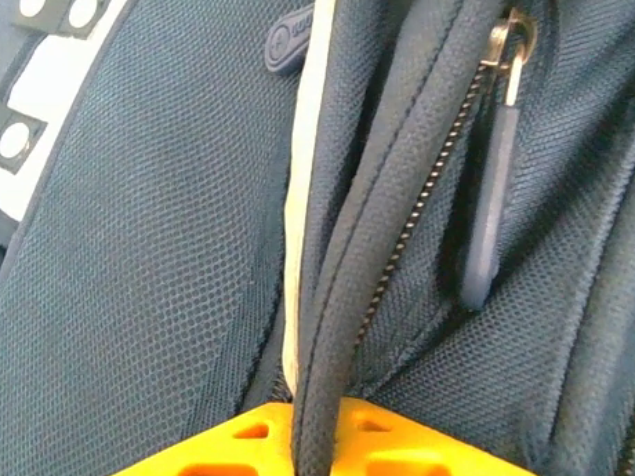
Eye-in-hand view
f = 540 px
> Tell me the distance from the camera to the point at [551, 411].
approximately 9.0 centimeters
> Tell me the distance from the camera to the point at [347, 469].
approximately 6.8 centimeters
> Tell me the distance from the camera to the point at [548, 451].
approximately 8.8 centimeters
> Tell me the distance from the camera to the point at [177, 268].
approximately 11.9 centimeters
